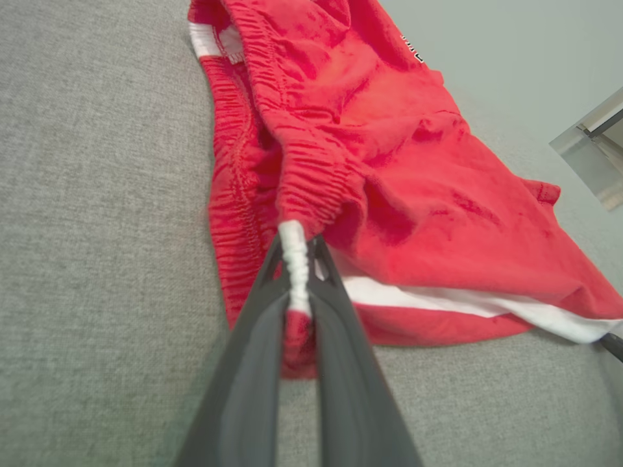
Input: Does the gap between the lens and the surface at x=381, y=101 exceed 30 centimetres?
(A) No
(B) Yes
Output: A
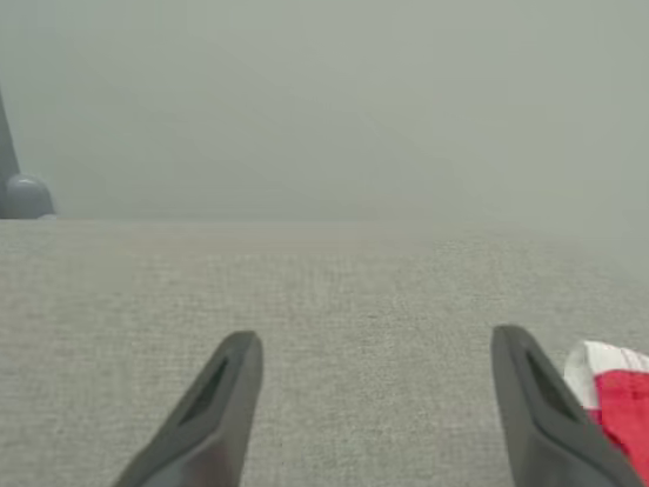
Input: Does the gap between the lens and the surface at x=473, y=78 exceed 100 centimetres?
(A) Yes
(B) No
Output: B
